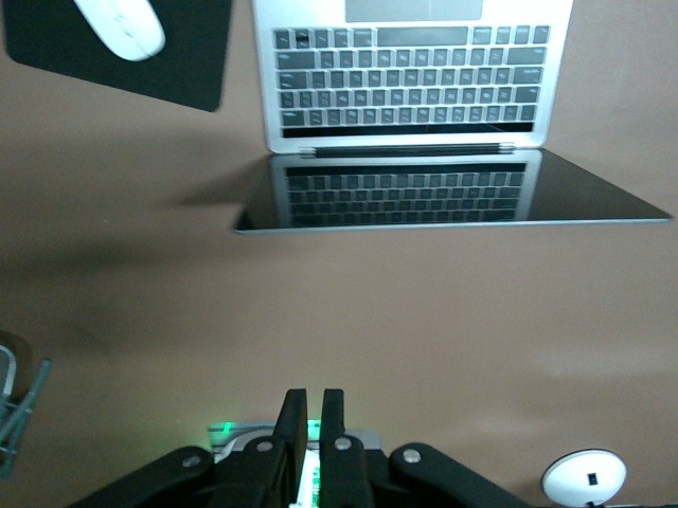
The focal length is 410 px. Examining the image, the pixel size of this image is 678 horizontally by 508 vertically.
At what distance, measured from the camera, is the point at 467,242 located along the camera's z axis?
0.508 m

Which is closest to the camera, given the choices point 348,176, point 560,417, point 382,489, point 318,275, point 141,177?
point 382,489

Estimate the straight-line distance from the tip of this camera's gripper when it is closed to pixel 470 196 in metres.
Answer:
0.228

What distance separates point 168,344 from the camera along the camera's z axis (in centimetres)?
56.2

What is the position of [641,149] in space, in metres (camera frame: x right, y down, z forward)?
(0.340, -0.124, 0.462)

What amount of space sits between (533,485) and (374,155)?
66.4 cm

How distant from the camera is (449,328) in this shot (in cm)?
56.6

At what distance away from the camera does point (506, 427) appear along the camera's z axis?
657mm

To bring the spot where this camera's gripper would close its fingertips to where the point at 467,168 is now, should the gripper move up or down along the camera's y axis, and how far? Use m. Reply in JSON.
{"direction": "up", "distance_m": 0.150}

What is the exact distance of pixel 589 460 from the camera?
27.31 inches

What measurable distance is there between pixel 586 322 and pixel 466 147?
316 mm

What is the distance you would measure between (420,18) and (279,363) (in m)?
0.456

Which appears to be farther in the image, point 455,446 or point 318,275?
point 455,446

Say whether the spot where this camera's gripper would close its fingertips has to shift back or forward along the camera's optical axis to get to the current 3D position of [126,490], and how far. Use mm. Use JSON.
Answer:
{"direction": "back", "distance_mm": 67}

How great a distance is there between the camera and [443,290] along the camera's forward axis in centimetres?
53.7

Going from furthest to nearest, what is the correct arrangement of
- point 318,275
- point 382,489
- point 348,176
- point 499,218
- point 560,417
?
1. point 560,417
2. point 318,275
3. point 348,176
4. point 499,218
5. point 382,489

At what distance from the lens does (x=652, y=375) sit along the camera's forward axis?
2.023ft

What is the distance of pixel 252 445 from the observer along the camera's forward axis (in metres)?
0.118

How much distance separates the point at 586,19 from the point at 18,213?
646 mm

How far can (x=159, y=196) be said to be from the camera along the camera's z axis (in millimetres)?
469

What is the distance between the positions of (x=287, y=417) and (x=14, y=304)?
56.1 centimetres

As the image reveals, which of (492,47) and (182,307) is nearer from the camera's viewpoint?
(492,47)

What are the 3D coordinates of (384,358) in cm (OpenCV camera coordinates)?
(5.9, 14.2, 58.5)

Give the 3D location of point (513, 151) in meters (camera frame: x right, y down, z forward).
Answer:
(0.188, -0.118, 0.451)

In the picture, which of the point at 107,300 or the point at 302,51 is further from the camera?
the point at 107,300

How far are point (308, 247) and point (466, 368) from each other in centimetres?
29.9

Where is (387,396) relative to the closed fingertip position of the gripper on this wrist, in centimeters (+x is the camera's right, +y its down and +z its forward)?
(7.8, 14.6, 45.4)
